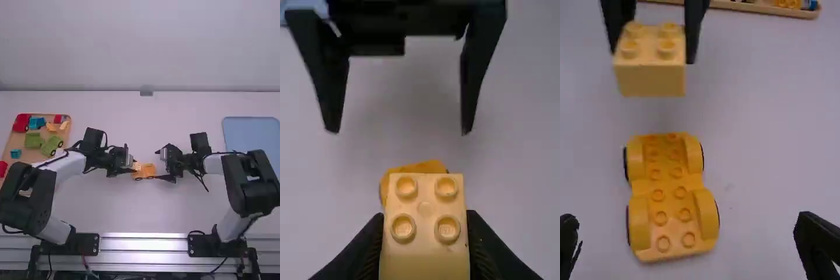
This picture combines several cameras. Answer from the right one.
please estimate depth for the block @ (x=651, y=79)
I need it in cm.
Answer: 10.4
How wide is the block @ (x=651, y=79), so I know how far to open the claw? I need it in cm.
Answer: 3.2
